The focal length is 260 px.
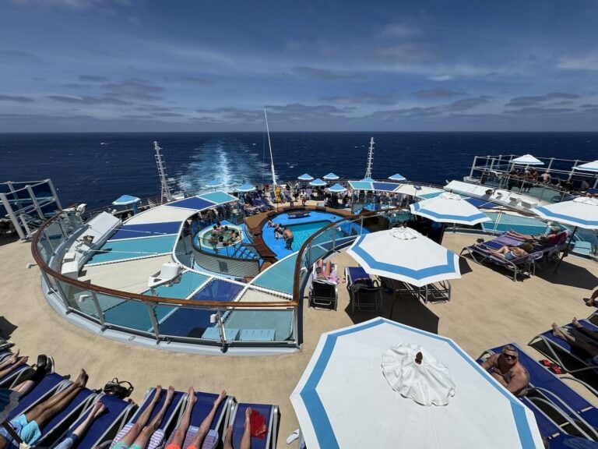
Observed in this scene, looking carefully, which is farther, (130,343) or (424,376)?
(130,343)

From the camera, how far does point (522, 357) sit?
4.51m

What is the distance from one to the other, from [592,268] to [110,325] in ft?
44.6

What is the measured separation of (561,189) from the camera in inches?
566

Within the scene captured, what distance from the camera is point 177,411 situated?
3758 millimetres

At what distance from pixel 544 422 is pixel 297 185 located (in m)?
24.5

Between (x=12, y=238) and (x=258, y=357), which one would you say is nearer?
(x=258, y=357)

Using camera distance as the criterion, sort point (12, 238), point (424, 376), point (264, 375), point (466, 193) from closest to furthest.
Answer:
point (424, 376) → point (264, 375) → point (12, 238) → point (466, 193)

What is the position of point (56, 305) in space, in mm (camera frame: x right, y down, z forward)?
(-6393, 2145, 6805)

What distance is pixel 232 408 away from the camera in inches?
149

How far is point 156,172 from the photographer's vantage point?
7575cm

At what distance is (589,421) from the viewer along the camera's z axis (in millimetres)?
3545

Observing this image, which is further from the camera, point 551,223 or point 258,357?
point 551,223

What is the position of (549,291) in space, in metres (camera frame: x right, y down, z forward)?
(6.82, 1.81, 7.04)

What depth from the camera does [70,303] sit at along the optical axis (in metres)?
6.38

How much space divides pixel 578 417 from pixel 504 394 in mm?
1854

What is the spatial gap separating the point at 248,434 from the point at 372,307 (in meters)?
3.95

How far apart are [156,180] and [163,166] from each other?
52153mm

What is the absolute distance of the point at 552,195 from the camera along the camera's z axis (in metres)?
14.4

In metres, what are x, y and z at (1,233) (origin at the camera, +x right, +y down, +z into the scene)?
(-15.52, 0.47, 13.49)

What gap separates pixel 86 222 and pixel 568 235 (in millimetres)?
19448

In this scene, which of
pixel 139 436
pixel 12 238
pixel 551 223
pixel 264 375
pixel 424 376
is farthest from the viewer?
pixel 12 238

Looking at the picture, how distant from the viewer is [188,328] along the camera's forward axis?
525 cm
